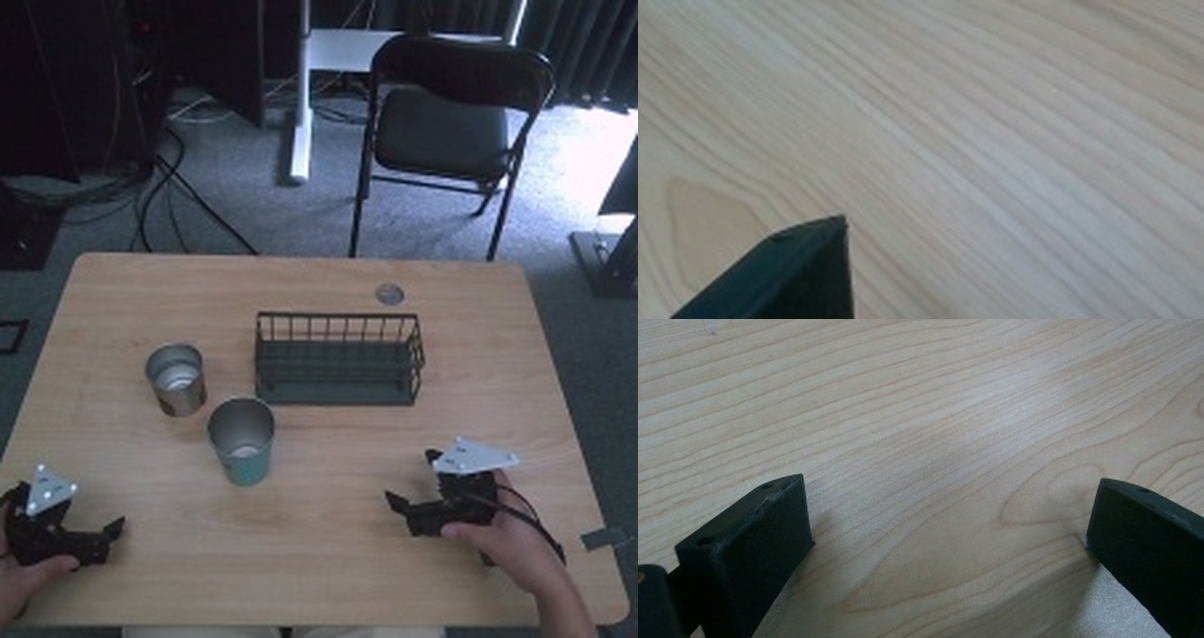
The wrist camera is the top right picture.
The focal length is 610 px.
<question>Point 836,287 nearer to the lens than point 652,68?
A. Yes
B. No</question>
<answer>A</answer>
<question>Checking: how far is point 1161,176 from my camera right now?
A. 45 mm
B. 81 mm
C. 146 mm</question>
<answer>C</answer>
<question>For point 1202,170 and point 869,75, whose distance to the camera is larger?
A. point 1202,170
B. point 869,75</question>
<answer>B</answer>
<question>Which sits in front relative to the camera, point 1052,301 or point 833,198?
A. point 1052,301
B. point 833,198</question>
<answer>A</answer>
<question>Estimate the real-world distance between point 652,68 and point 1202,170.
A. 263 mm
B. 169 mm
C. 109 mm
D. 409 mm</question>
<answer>B</answer>
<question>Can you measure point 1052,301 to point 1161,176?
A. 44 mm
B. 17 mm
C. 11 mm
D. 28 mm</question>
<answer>A</answer>
